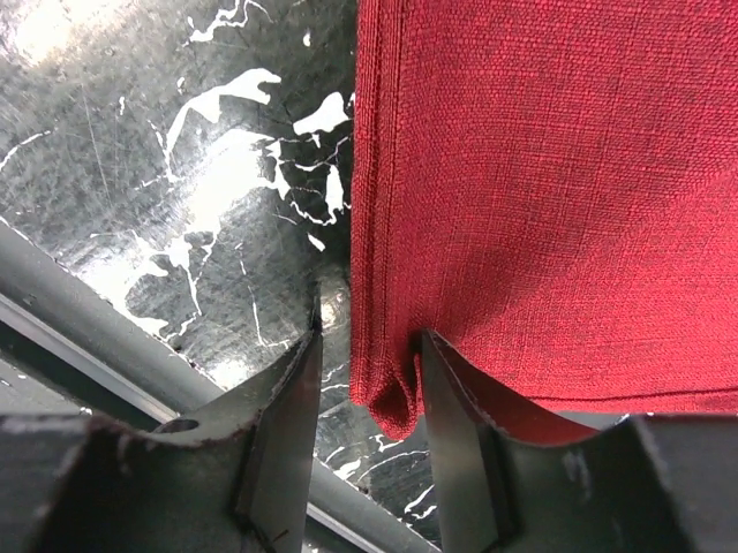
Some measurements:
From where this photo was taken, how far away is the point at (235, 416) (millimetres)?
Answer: 79 millimetres
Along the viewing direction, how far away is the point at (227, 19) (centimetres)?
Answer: 10.1 centimetres
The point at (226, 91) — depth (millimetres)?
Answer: 109 millimetres
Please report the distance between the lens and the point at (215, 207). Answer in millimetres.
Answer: 125 millimetres
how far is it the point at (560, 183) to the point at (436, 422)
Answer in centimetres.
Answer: 7.2 centimetres
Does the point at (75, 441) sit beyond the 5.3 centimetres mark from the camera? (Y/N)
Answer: N
